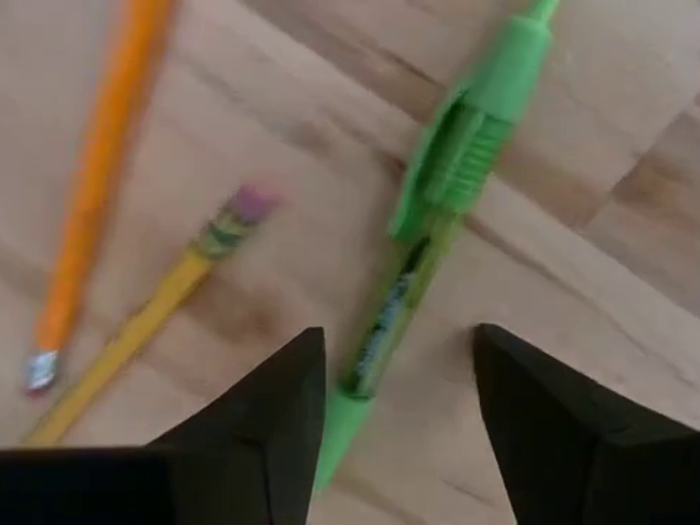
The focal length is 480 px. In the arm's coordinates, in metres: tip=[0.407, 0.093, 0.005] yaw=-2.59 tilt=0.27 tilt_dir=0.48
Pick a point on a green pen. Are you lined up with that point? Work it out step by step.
Green pen: at (480, 114)
Spot straight below the gripper: (402, 337)
Gap right in the picture ≈ 0.013 m
Gap up in the picture ≈ 0.050 m
Picture right, in the arm's axes = (cos(yaw), sin(yaw)) = (cos(-2.59), sin(-2.59)) = (-0.852, -0.524)
Picture up, in the arm's axes = (-sin(yaw), cos(yaw)) = (0.524, -0.852)
Move = gap right · picture right + gap up · picture up = 0.013 · (-0.852, -0.524) + 0.050 · (0.524, -0.852) = (0.015, -0.049) m
New position = tip + move = (0.407, 0.093) + (0.015, -0.049) = (0.422, 0.044) m
Distance to move = √(0.015² + (-0.049)²) = 0.051 m
Lined up (within 0.02 m)? 0.051 ≥ 0.02, so no
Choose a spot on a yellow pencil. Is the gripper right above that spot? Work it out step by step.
Yellow pencil: at (244, 212)
Spot straight below the gripper: (402, 337)
Gap right in the picture ≈ -0.038 m
Gap up in the picture ≈ 0.028 m
Picture right, in the arm's axes = (cos(yaw), sin(yaw)) = (cos(-2.59), sin(-2.59)) = (-0.852, -0.524)
Picture up, in the arm's axes = (-sin(yaw), cos(yaw)) = (0.524, -0.852)
Move = gap right · picture right + gap up · picture up = -0.038 · (-0.852, -0.524) + 0.028 · (0.524, -0.852) = (0.047, -0.004) m
New position = tip + move = (0.407, 0.093) + (0.047, -0.004) = (0.454, 0.089) m
Distance to move = √(0.047² + (-0.004)²) = 0.047 m
Lined up (within 0.02 m)? 0.047 ≥ 0.02, so no
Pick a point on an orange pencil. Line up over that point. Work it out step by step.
Orange pencil: at (130, 66)
Spot straight below the gripper: (402, 337)
Gap right in the picture ≈ -0.059 m
Gap up in the picture ≈ 0.060 m
Picture right, in the arm's axes = (cos(yaw), sin(yaw)) = (cos(-2.59), sin(-2.59)) = (-0.852, -0.524)
Picture up, in the arm's axes = (-sin(yaw), cos(yaw)) = (0.524, -0.852)
Move = gap right · picture right + gap up · picture up = -0.059 · (-0.852, -0.524) + 0.060 · (0.524, -0.852) = (0.082, -0.020) m
New position = tip + move = (0.407, 0.093) + (0.082, -0.020) = (0.489, 0.073) m
Distance to move = √(0.082² + (-0.020)²) = 0.084 m
Already lined up (within 0.02 m)? 0.084 ≥ 0.02, so no
